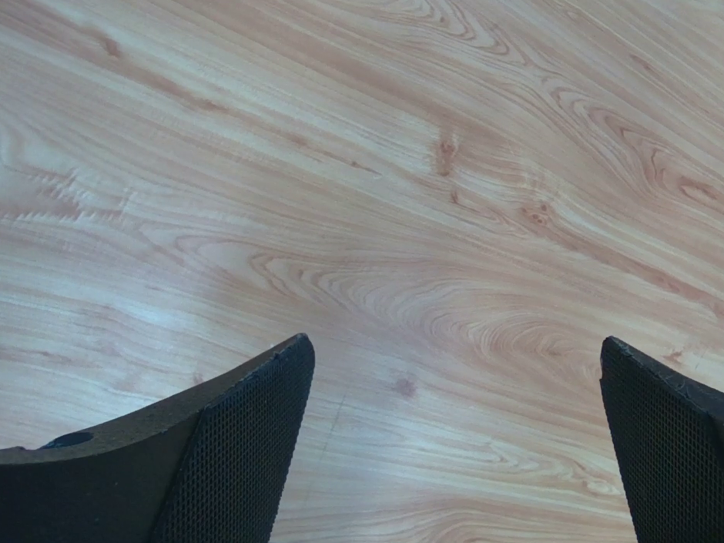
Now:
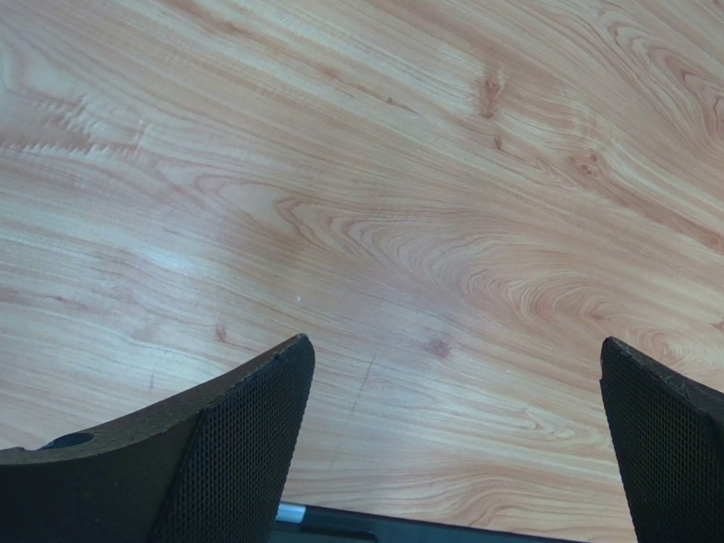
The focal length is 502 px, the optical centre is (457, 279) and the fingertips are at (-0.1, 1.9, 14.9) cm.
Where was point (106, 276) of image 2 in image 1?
[90, 331]
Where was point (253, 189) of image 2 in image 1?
[228, 247]
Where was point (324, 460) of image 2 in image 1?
[298, 500]
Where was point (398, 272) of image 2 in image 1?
[365, 318]
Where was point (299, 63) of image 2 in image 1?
[271, 133]
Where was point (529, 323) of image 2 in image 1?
[490, 362]
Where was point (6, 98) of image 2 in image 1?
[3, 173]
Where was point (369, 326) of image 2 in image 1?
[338, 370]
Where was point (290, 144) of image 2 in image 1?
[263, 205]
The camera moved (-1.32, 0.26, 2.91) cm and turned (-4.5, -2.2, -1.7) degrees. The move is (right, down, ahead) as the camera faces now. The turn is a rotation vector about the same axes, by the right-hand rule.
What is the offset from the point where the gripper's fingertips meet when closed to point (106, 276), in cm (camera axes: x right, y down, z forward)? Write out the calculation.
In image 1: (90, 331)
Lens distortion: small
With the camera's turn undone = (90, 331) rotated by (4.5, 2.2, 1.7) degrees = (119, 280)
Disparity in x = 119 − 106 = 13 px
Pixels from centre = 119 − 457 = -338 px
Depth = (focal length × move right − pixels from centre × move ahead) ÷ disparity = (502 × (-1.32) − (-338) × 2.91) ÷ 13 = (-662.64 − (-983.58)) ÷ 13 = 320.94 ÷ 13 = 24.7 cm
Right of the camera ≈ -17.5 cm
Down from the camera ≈ -0.2 cm
Offset = (right, down, depth) − fingertips = (-17.5, -0.2, 24.7) − (-0.1, 1.9, 14.9) = (-17.4, -2.1, 9.8) cm
Would the fingertips close on that exact spot? no
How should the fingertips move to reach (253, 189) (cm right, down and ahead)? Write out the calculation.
In image 1: (228, 247)
Lens distortion: small
With the camera's turn undone = (228, 247) rotated by (4.5, 2.2, 1.7) degrees = (251, 202)
Disparity in y = 202 − 189 = 13 px
Pixels from centre = 202 − 279 = -77 px
Depth = (focal length × move down − pixels from centre × move ahead) ÷ disparity = (502 × 0.26 − (-77) × 2.91) ÷ 13 = (130.52 − (-224.07)) ÷ 13 = 354.59 ÷ 13 = 27.3 cm
Right of the camera = (x − centre x) × depth ÷ focal length = (253 − 457) × 27.3 ÷ 502 = -11.1 cm
Down from the camera = (y − centre y) × depth ÷ focal length = (189 − 279) × 27.3 ÷ 502 = -4.9 cm
Offset = (right, down, depth) − fingertips = (-11.1, -4.9, 27.3) − (-0.1, 1.9, 14.9) = (-11.0, -6.8, 12.4) cm
Would the fingertips close on that exact spot? no
